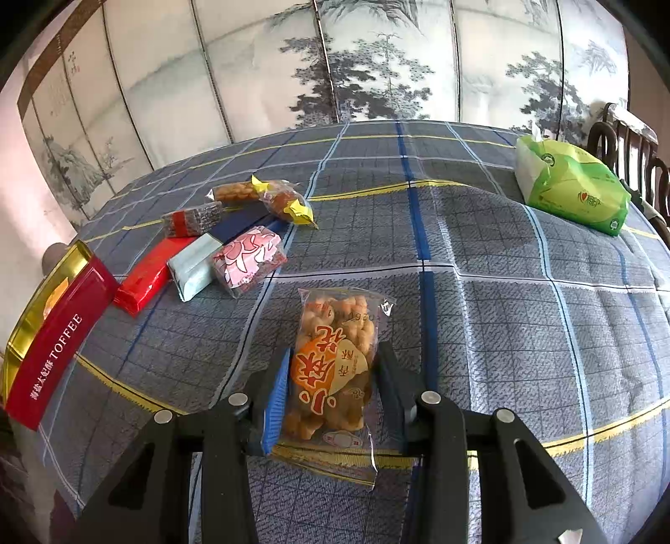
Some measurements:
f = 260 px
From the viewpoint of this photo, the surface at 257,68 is 70.4 centimetres away.
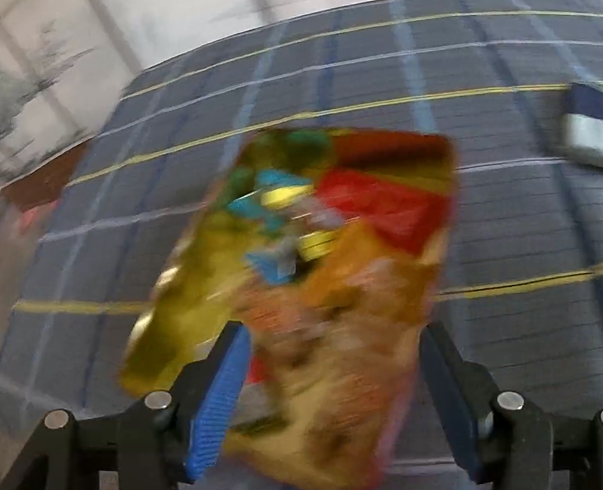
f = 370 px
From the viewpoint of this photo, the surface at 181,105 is 50.2 centimetres away.
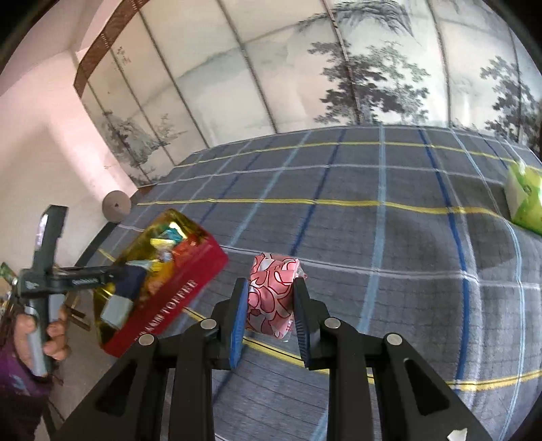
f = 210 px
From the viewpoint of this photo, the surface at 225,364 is 6.5 centimetres away.
